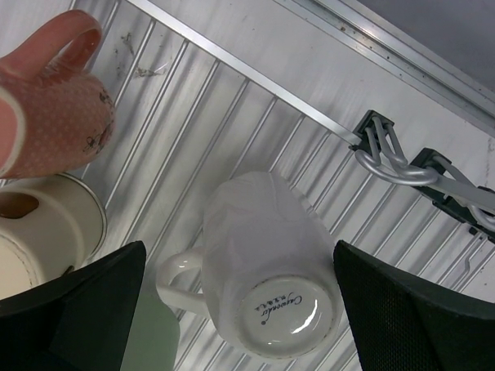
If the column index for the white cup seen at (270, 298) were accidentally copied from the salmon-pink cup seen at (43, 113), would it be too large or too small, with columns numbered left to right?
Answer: too small
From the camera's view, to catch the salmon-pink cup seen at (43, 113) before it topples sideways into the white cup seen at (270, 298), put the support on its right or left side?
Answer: right
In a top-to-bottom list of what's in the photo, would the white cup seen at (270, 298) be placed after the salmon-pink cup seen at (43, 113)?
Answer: yes
